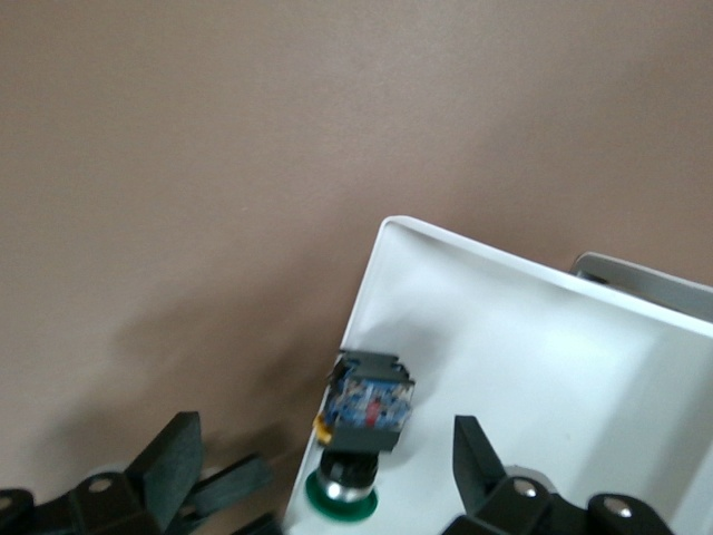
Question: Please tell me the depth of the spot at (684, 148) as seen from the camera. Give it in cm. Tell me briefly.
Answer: 27.5cm or so.

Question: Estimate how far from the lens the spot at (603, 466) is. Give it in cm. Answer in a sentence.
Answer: The camera is 22.4cm from the spot at (603, 466).

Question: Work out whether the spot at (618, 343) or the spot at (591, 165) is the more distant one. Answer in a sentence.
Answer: The farther one is the spot at (591, 165).

